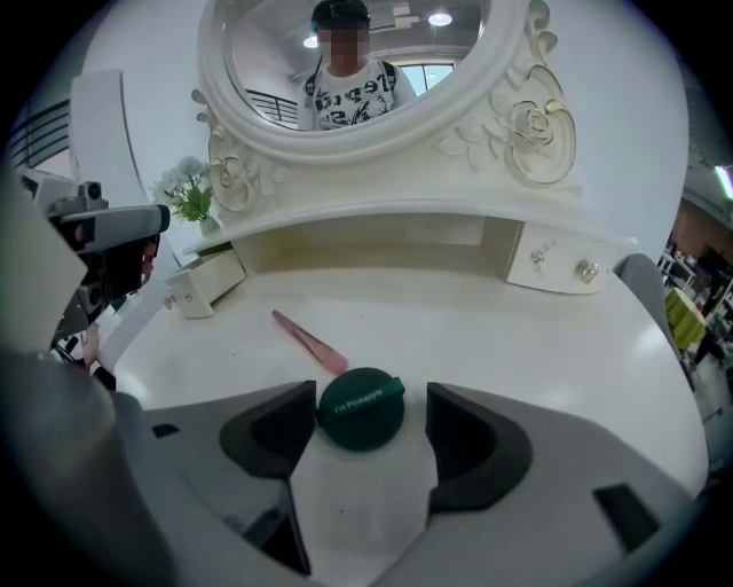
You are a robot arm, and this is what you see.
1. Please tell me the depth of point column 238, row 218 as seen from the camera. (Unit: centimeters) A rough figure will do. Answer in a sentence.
Measured from the camera, point column 238, row 218 is 31 centimetres away.
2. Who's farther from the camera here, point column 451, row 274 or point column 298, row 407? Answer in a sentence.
Between point column 298, row 407 and point column 451, row 274, the one that lies farther from the camera is point column 451, row 274.
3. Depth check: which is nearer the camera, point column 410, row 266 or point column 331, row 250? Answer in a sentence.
Depth-wise, of point column 410, row 266 and point column 331, row 250, the nearer is point column 410, row 266.
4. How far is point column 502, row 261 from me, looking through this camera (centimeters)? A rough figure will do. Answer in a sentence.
Relative to the camera, point column 502, row 261 sits at a depth of 18 centimetres.
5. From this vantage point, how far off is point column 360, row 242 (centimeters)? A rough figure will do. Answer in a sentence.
Relative to the camera, point column 360, row 242 sits at a depth of 30 centimetres.
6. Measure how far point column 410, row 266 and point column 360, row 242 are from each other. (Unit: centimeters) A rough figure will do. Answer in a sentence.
A straight line from point column 410, row 266 to point column 360, row 242 would be 12 centimetres long.
